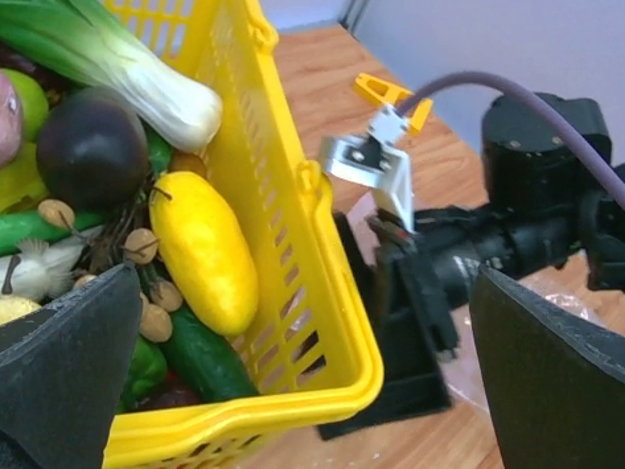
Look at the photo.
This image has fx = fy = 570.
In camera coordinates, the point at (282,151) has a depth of 0.377 m.
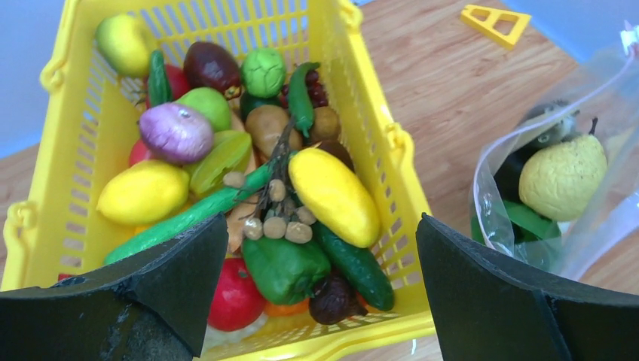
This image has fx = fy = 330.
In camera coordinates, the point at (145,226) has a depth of 0.345 m.
